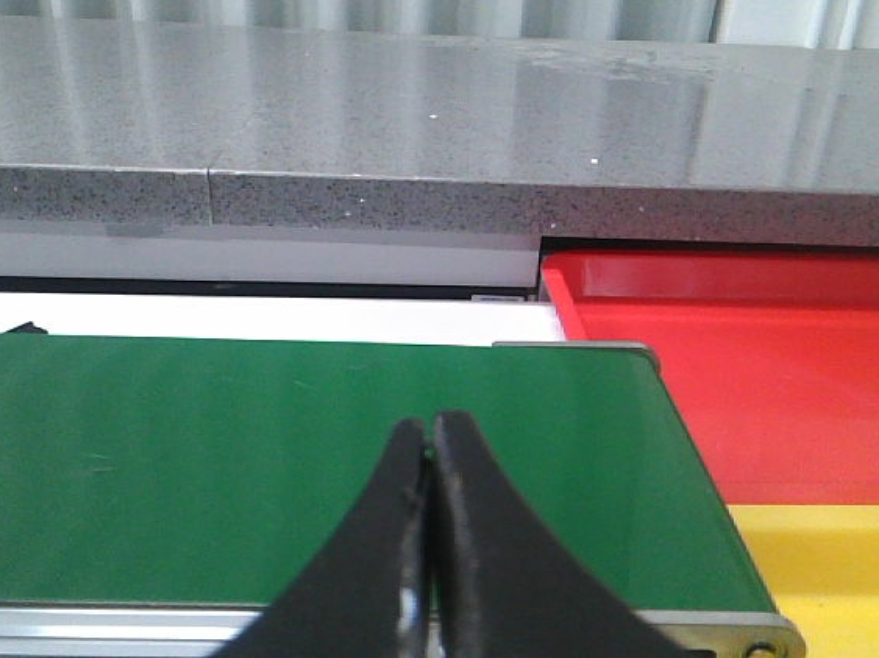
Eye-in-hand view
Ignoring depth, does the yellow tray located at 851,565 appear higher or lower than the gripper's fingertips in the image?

The yellow tray located at 851,565 is lower in the image.

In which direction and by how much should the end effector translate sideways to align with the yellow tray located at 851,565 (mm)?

For the fingers to line up with the yellow tray located at 851,565, the hand should shift 170 millimetres right.

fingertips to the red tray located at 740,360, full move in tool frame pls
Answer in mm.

The fingertips will meet the red tray located at 740,360 after a gripper-frame move of 191 millimetres right, 153 millimetres down and 332 millimetres forward.

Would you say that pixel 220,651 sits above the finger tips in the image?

No.

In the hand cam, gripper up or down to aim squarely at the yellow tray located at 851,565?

For the jaws to point directly at the yellow tray located at 851,565, the camera frame direction is down.

